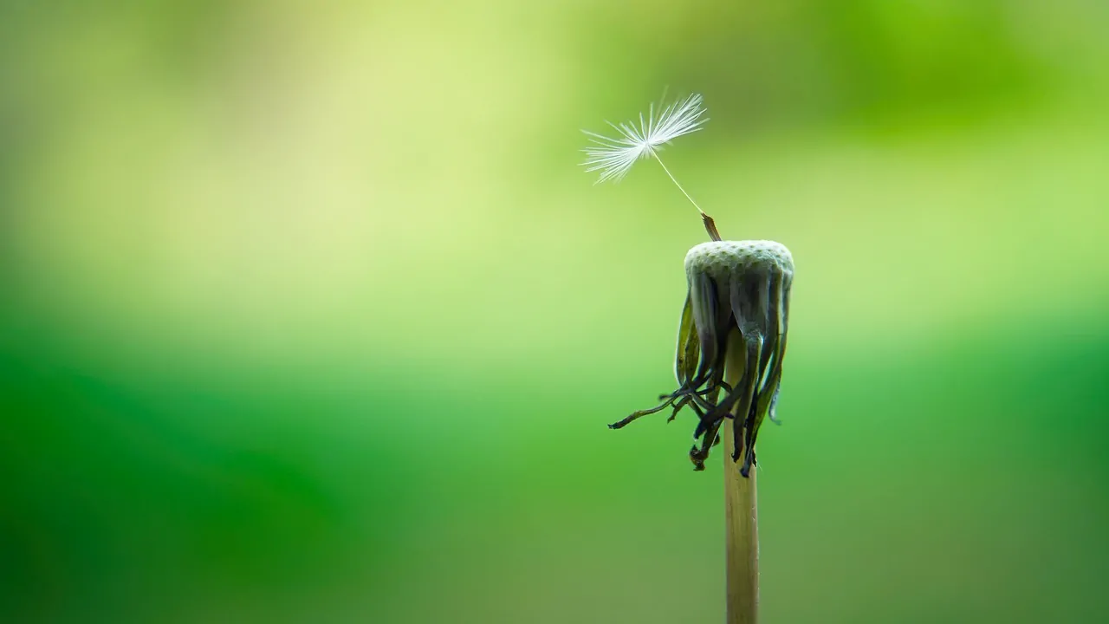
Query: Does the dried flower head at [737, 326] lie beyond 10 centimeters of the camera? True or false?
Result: False
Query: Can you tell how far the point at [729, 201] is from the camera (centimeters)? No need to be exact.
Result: 9 centimeters.
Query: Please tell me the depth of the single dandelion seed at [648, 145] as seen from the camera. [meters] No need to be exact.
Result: I'd say 0.08 meters.
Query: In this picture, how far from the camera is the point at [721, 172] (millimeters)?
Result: It's about 91 millimeters away.
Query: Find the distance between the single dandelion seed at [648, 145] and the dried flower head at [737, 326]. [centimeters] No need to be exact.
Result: I'd say 3 centimeters.
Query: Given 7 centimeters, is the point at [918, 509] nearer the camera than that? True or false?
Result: False
